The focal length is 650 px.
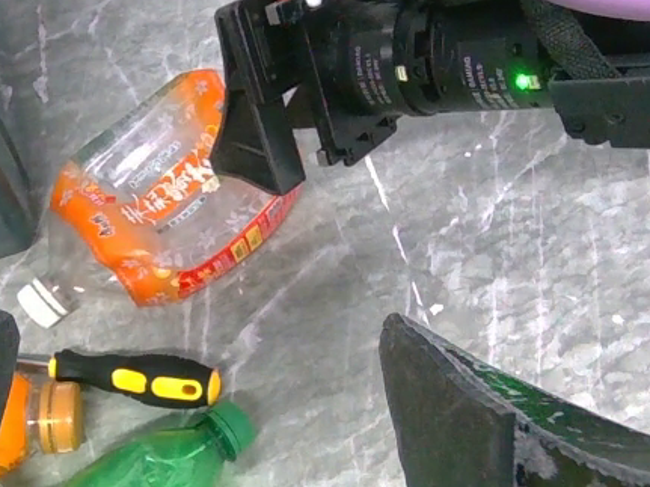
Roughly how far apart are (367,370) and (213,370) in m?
0.096

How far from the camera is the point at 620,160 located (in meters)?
0.492

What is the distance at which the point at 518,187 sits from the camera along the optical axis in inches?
18.71

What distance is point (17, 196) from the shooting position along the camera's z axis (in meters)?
0.374

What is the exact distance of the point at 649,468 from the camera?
7.0 cm

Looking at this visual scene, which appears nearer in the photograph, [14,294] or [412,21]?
[412,21]

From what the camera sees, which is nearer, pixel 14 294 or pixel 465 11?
pixel 465 11

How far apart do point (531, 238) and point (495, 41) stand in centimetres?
21.7

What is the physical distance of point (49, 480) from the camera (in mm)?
362

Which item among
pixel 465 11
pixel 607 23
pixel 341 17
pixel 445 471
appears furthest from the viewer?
pixel 341 17

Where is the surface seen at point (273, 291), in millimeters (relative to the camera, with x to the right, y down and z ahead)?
(-35, 32, 426)

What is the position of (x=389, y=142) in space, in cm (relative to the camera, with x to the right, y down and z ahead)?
(4.4, -7.3, 48.4)

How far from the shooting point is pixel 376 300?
16.89 inches

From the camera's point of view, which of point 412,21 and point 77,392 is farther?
point 77,392

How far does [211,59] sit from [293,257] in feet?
0.595

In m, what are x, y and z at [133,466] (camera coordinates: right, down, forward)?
(-0.097, 0.113, 0.319)

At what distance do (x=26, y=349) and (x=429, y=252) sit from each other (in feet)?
0.887

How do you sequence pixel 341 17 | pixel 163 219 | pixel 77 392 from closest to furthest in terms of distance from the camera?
pixel 341 17, pixel 77 392, pixel 163 219

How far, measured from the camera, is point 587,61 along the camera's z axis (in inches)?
9.36

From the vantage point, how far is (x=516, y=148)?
490mm

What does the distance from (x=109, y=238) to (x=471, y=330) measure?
0.758ft

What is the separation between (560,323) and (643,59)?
0.775 feet

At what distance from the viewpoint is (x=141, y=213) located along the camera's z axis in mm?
394
